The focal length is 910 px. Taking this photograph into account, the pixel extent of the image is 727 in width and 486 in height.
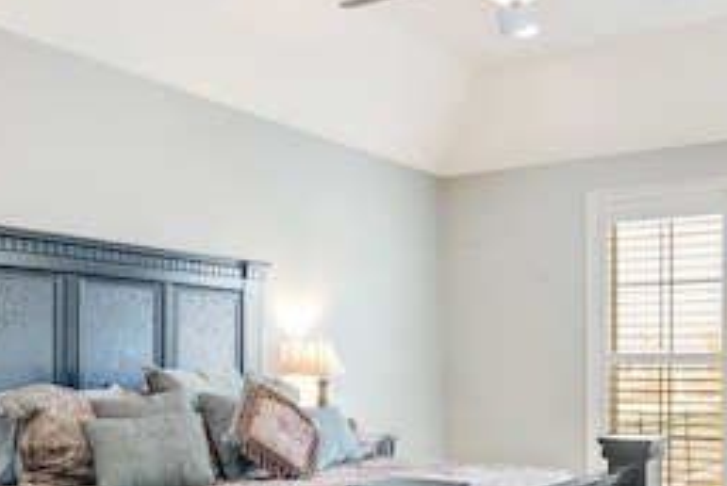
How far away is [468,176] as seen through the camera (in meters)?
7.16

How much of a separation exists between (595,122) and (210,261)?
9.74 ft

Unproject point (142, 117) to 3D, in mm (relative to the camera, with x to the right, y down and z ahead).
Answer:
(-1132, -626, 4840)

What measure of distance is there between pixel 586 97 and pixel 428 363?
2243mm

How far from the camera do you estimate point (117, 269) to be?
4.45 meters

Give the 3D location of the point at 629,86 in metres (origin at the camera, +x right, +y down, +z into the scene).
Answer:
(1.76, -1.01, 6.12)

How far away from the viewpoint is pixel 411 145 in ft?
22.1

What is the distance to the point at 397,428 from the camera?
6.49 metres

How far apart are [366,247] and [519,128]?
144 centimetres

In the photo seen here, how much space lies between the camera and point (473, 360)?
22.8 ft

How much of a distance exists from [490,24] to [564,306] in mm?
2092

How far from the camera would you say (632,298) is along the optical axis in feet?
20.8

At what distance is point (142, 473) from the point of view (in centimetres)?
333

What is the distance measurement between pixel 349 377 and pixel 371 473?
6.88 feet

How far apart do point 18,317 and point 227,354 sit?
1.31 metres

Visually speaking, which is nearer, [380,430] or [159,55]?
[159,55]

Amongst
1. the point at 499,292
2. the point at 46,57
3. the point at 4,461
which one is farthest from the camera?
the point at 499,292

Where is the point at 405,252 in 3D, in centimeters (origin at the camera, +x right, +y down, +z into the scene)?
(32, 9, 676)

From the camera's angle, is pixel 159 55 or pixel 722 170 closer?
pixel 159 55

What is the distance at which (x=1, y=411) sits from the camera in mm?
3578

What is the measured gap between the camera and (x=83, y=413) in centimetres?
363

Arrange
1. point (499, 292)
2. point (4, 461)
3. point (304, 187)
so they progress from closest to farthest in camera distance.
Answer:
point (4, 461)
point (304, 187)
point (499, 292)

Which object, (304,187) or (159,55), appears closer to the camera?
(159,55)
